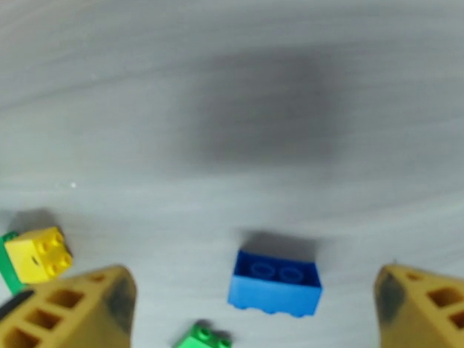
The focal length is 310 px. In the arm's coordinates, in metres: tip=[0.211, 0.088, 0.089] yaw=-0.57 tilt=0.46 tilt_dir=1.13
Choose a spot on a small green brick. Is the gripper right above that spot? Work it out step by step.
Small green brick: at (200, 343)
Spot straight below the gripper: (272, 216)
Gap right in the image ≈ -0.045 m
Gap up in the image ≈ -0.087 m
Image right, in the arm's axes = (cos(yaw), sin(yaw)) = (cos(-0.57), sin(-0.57)) = (0.842, -0.540)
Image up, in the arm's axes = (-sin(yaw), cos(yaw)) = (0.540, 0.842)
Move = gap right × image right + gap up × image up = -0.045 × (0.842, -0.540) + (-0.087) × (0.540, 0.842) = (-0.085, -0.049) m
New position = tip + move = (0.211, 0.088) + (-0.085, -0.049) = (0.126, 0.039) m
Distance to move = √((-0.085)² + (-0.049)²) = 0.098 m
Lined up (within 0.02 m)? 0.098 ≥ 0.02, so no
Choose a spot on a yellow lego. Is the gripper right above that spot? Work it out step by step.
Yellow lego: at (39, 256)
Spot straight below the gripper: (272, 216)
Gap right in the image ≈ -0.148 m
Gap up in the image ≈ -0.031 m
Image right, in the arm's axes = (cos(yaw), sin(yaw)) = (cos(-0.57), sin(-0.57)) = (0.842, -0.540)
Image up, in the arm's axes = (-sin(yaw), cos(yaw)) = (0.540, 0.842)
Move = gap right × image right + gap up × image up = -0.148 × (0.842, -0.540) + (-0.031) × (0.540, 0.842) = (-0.141, 0.054) m
New position = tip + move = (0.211, 0.088) + (-0.141, 0.054) = (0.070, 0.142) m
Distance to move = √((-0.141)² + 0.054²) = 0.151 m
Lined up (within 0.02 m)? 0.151 ≥ 0.02, so no
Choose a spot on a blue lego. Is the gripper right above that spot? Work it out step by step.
Blue lego: at (270, 284)
Spot straight below the gripper: (272, 216)
Gap right in the image ≈ 0.000 m
Gap up in the image ≈ -0.027 m
Image right, in the arm's axes = (cos(yaw), sin(yaw)) = (cos(-0.57), sin(-0.57)) = (0.842, -0.540)
Image up, in the arm's axes = (-sin(yaw), cos(yaw)) = (0.540, 0.842)
Move = gap right × image right + gap up × image up = 0.000 × (0.842, -0.540) + (-0.027) × (0.540, 0.842) = (-0.015, -0.023) m
New position = tip + move = (0.211, 0.088) + (-0.015, -0.023) = (0.196, 0.065) m
Distance to move = √((-0.015)² + (-0.023)²) = 0.027 m
Lined up (within 0.02 m)? 0.027 ≥ 0.02, so no
